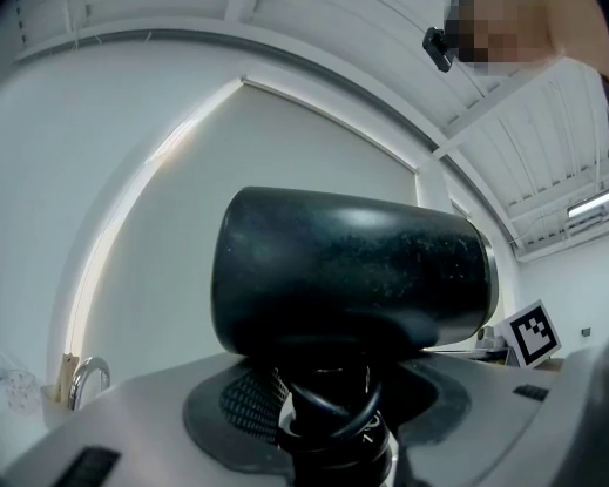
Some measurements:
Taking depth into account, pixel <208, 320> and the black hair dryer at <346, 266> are 63.5 centimetres apart.
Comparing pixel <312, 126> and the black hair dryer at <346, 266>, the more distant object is pixel <312, 126>.
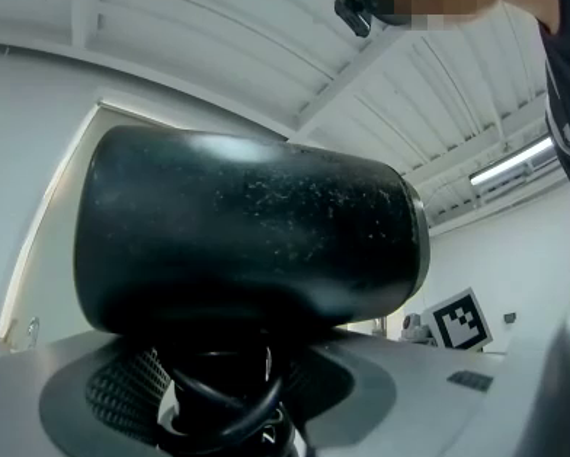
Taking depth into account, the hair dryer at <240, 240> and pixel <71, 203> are 157.6 centimetres apart.
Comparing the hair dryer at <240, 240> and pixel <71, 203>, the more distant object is pixel <71, 203>.
